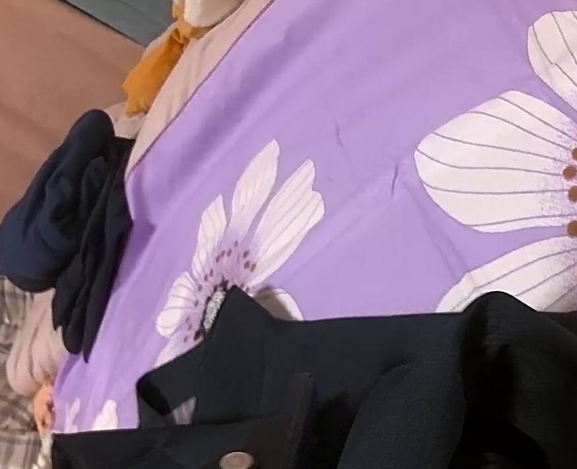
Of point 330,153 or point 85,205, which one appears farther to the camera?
point 85,205

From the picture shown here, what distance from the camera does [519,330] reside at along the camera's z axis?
8.8 centimetres

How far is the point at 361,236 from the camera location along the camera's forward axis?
20.7cm

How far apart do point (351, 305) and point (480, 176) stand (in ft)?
0.28

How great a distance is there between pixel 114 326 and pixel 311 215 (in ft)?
1.30

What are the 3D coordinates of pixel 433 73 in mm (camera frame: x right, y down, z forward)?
(80, -96, 214)

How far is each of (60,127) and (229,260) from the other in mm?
1202

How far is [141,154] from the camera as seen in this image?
1.555 feet

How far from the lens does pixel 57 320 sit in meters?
0.60

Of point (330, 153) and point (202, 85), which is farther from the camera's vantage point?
point (202, 85)

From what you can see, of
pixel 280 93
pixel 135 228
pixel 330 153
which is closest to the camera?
pixel 330 153

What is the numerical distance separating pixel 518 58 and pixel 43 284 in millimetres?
701

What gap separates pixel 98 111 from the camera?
0.60 metres

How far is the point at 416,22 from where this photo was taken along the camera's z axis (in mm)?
248

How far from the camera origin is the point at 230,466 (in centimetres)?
7.6

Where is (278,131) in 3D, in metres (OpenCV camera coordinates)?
(-0.011, -0.087, 0.338)

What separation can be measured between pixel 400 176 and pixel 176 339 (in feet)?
0.79

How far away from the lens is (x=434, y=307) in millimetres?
155

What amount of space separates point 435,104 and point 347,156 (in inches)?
2.51

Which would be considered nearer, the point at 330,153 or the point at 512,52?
the point at 512,52

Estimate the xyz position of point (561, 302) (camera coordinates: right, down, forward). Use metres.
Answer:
(0.091, 0.021, 0.113)

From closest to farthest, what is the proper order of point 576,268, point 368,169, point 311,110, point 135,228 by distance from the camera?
point 576,268
point 368,169
point 311,110
point 135,228

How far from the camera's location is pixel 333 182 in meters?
0.25
